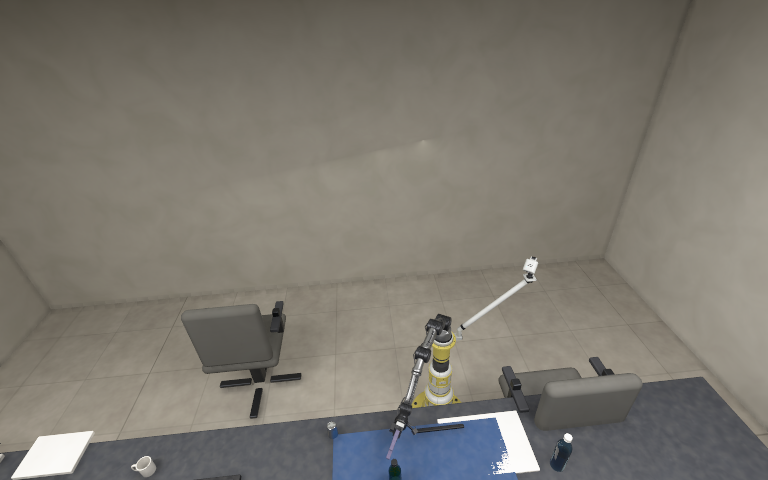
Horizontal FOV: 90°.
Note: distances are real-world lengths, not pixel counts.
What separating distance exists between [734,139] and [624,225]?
4.573 feet

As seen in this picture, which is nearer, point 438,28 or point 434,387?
point 434,387

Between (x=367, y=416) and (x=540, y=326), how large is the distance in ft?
7.115

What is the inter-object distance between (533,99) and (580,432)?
8.630 ft

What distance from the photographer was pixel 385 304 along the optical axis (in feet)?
13.146

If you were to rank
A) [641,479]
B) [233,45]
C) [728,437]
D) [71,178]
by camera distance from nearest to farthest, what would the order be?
[641,479]
[728,437]
[233,45]
[71,178]

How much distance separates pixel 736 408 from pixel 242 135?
4.465 meters

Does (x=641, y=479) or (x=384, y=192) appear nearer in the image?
(x=641, y=479)

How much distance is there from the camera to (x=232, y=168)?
3486 mm

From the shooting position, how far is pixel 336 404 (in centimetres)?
308.4

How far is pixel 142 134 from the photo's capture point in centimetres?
325.2

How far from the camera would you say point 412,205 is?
3862mm

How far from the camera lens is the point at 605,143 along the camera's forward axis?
12.044ft

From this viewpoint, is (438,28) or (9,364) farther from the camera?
(9,364)

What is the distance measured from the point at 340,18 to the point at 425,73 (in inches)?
30.81

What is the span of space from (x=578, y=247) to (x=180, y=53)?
4284 mm

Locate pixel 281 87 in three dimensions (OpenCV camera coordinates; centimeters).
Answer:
(-83.6, -124.4, 314.2)

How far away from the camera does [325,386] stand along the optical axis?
3.227 metres

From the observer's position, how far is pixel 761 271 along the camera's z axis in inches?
105.98

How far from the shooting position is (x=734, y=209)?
9.344ft

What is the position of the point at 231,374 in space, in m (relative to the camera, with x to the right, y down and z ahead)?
(-1.335, 1.177, 3.371)

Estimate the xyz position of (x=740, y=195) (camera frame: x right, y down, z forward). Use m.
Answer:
(2.585, -0.323, 2.794)

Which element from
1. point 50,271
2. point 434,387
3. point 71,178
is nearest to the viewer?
point 434,387
